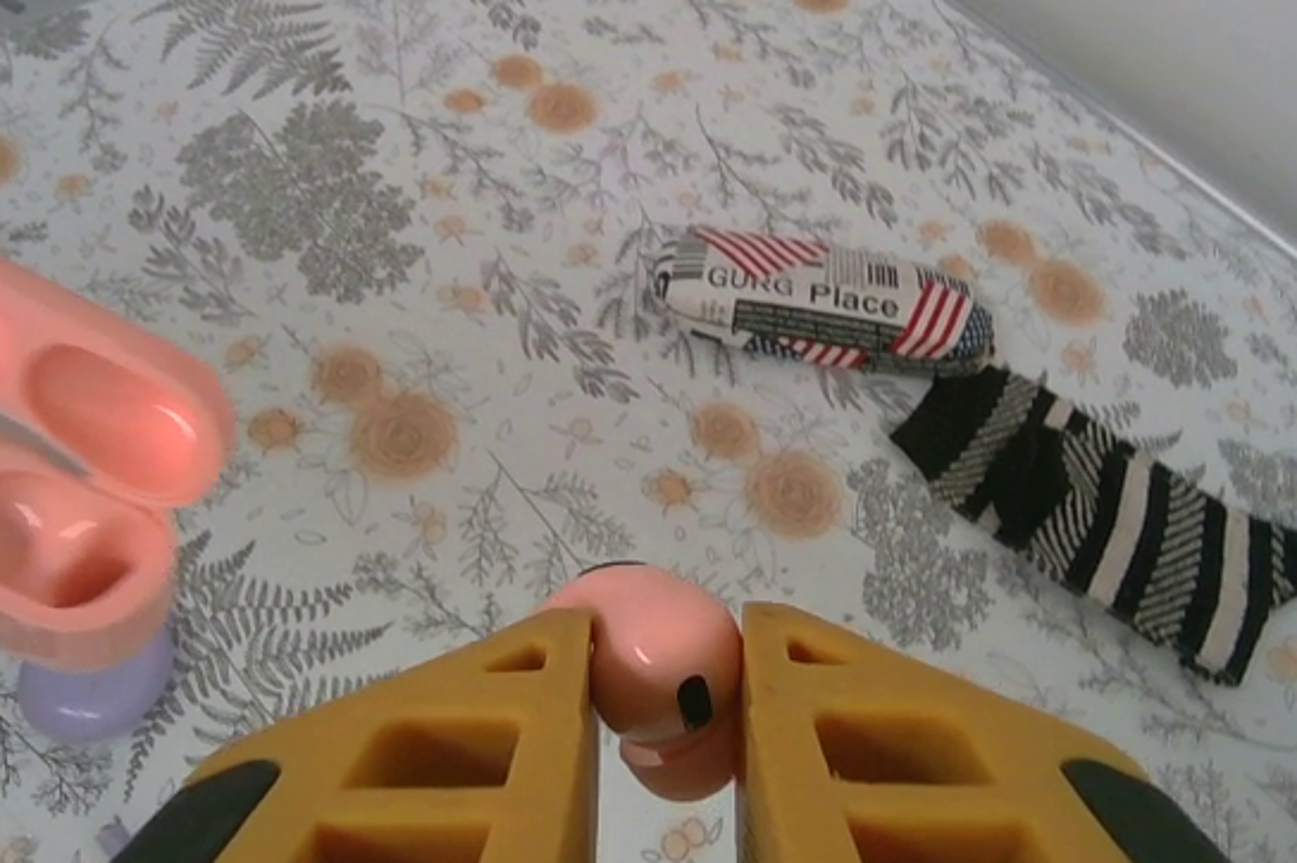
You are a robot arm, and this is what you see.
- Which sits further from the lens, the flag-printed packet or the salmon-pink earbud? Return JSON.
- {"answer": "flag-printed packet"}
- Give me the longest visible dimension of the flag-printed packet. Answer in cm. Return JSON.
- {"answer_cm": 16.1}
